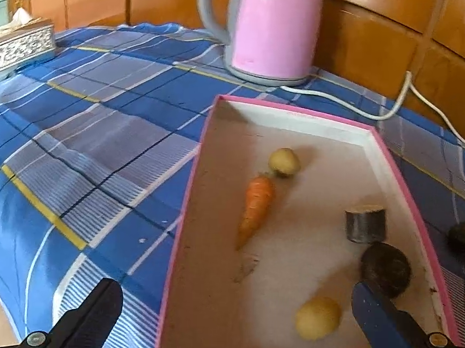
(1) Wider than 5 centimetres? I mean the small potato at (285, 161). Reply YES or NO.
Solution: NO
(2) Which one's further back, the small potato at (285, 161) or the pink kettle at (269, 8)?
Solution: the pink kettle
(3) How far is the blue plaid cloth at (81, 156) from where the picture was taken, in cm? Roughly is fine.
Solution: about 23 centimetres
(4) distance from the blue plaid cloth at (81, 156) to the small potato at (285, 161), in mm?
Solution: about 192 millimetres
